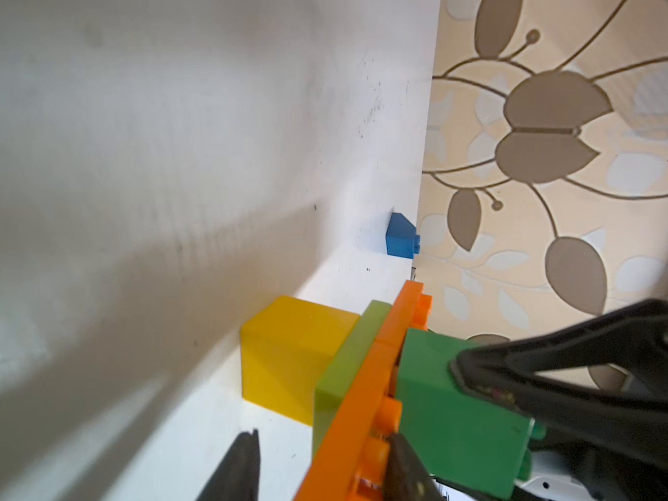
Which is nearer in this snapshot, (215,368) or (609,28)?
(215,368)

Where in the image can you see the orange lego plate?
(351, 445)

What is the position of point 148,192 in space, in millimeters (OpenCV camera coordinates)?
(-43, -13, 76)

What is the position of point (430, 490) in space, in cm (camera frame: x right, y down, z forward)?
(2.1, 4.8, 7.0)

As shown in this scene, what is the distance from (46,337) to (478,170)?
612mm

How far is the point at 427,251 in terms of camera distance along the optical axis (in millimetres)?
660

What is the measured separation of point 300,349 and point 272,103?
0.268ft

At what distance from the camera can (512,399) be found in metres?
0.10

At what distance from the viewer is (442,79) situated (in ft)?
1.79

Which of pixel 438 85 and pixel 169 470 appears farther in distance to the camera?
pixel 438 85

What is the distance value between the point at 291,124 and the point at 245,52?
0.03 meters

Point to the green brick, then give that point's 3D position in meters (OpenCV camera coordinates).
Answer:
(459, 423), at (0.038, 0.049, 0.100)

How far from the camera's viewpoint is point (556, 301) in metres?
0.61

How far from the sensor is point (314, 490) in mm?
64

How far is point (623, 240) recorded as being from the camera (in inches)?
21.15

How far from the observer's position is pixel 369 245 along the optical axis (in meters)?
0.28

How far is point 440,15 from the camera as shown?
1.690ft

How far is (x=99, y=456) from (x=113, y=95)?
76 mm
